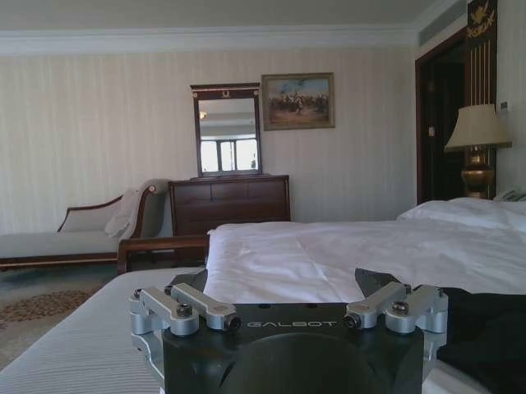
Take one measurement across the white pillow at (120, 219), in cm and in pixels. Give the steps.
Physical size ≈ 52.3 cm
Edge pixels: (110, 237), (137, 190)
Apparent size = √((137 − 110)² + (237 − 190)²) = 54 px
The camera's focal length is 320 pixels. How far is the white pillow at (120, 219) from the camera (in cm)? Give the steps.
Depth = focal length × physical size / apparent size = 320 × 52.3 / 54 = 309.9 cm
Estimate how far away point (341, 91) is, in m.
3.571
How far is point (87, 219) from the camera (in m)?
3.336
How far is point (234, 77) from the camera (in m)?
3.483
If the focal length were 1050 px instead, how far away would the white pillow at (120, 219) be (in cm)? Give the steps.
Depth = focal length × physical size / apparent size = 1050 × 52.3 / 54 = 1016.9 cm
